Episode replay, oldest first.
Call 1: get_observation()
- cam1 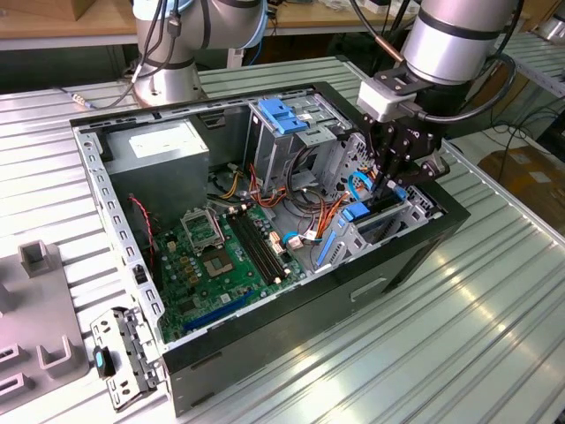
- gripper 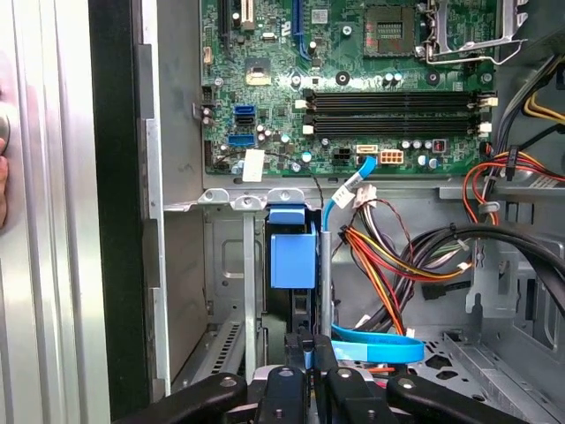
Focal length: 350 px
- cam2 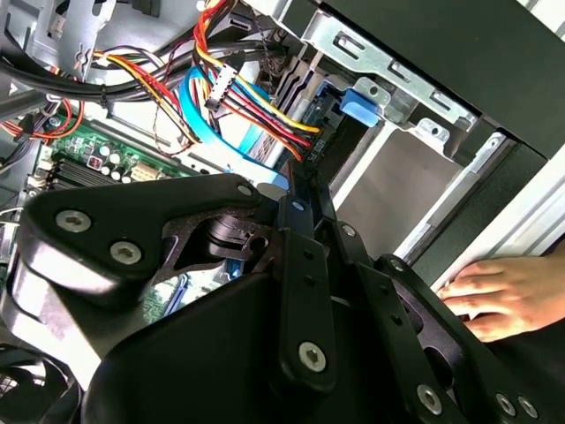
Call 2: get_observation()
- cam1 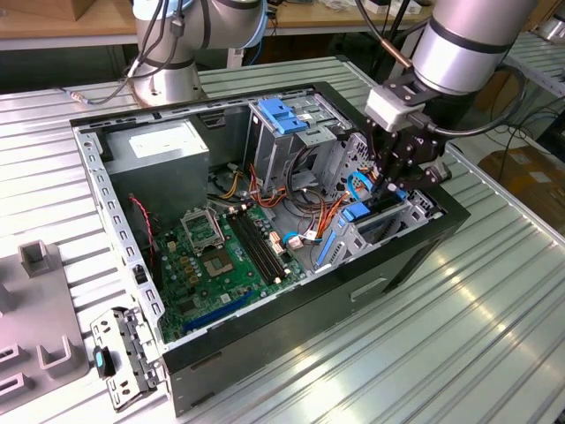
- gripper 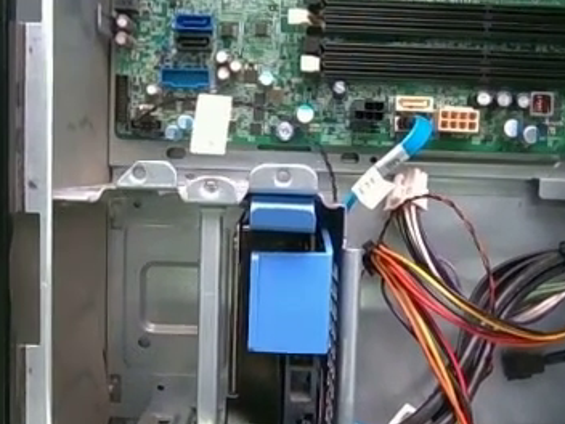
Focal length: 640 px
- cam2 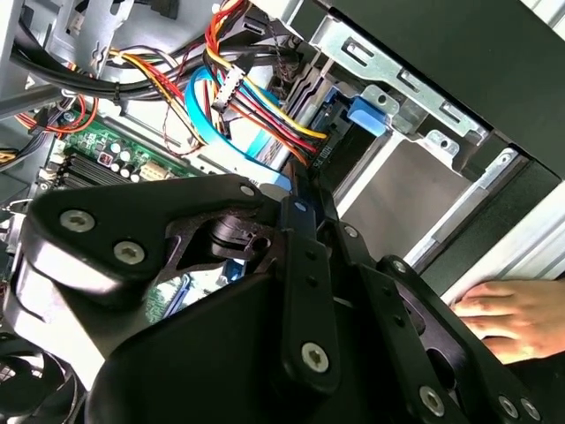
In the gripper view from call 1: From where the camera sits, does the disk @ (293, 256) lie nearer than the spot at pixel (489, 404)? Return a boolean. true
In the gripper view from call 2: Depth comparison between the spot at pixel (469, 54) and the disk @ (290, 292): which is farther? My answer is the spot at pixel (469, 54).
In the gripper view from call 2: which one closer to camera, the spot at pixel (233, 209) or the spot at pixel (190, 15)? The spot at pixel (233, 209) is closest.
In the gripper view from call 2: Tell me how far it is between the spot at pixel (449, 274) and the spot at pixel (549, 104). About 93 millimeters apart.
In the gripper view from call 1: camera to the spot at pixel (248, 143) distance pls 298 millimeters.
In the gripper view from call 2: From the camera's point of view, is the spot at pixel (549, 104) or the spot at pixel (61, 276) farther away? It would be the spot at pixel (549, 104).
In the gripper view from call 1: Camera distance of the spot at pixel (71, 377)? 348 millimeters or so.
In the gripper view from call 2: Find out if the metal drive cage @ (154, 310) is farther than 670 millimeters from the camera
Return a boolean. false
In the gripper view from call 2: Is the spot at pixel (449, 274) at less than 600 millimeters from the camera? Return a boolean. true
